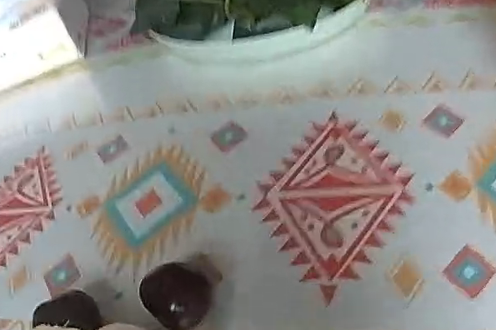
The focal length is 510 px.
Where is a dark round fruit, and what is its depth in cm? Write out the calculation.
Pixel: (175, 293)
Opposite edges: (153, 270), (202, 319)
Apparent size = sqrt((202 - 153)^2 + (319 - 270)^2) = 69 px
Actual size ≈ 2.7 cm
Depth = focal length * actual size / apparent size = 510 * 2.7 / 69 = 20.0 cm
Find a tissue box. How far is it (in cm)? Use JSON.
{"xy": [41, 34], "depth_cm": 36.6}
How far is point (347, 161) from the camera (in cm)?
23.3
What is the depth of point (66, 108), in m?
0.350
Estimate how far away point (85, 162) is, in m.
0.301
